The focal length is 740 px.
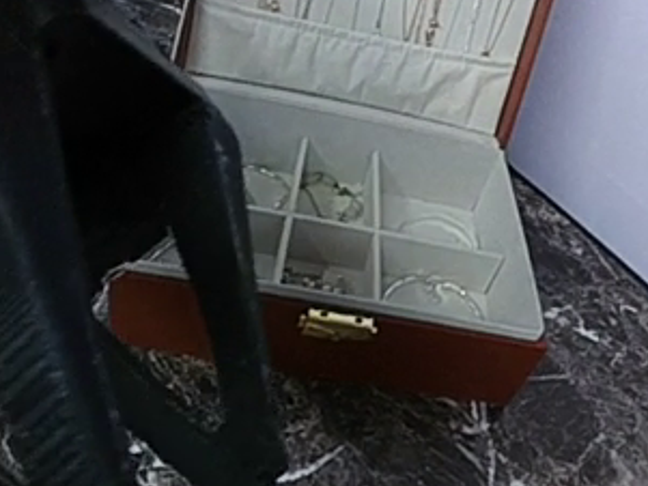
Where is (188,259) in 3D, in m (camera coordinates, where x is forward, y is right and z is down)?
(0.145, -0.027, 0.003)

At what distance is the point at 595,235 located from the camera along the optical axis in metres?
0.583

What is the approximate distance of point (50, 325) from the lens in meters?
0.070

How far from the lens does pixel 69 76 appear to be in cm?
11.8

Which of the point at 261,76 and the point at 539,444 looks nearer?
the point at 539,444

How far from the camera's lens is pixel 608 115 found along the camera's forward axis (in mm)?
542

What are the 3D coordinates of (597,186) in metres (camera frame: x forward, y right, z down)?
(0.569, 0.221, -0.049)

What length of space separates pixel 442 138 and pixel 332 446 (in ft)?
0.740

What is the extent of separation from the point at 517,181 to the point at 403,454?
0.947ft

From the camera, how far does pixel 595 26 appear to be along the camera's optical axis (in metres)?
0.524

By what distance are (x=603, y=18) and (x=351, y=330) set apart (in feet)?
1.085

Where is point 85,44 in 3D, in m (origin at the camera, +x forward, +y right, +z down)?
(0.113, -0.038, -0.033)

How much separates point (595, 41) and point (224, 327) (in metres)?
0.482

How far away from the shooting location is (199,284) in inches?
5.64

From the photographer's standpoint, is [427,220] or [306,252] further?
[427,220]

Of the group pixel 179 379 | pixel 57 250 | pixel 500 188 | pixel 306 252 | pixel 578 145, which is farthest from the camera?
pixel 578 145

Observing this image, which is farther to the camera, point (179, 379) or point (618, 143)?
point (618, 143)

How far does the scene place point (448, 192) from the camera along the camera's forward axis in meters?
0.519

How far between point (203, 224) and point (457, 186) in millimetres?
392

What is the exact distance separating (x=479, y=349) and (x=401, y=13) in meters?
0.228

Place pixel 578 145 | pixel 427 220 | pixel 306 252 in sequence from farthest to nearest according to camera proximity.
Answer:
1. pixel 578 145
2. pixel 427 220
3. pixel 306 252

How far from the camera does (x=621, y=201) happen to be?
1.826ft

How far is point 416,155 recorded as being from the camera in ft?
1.642
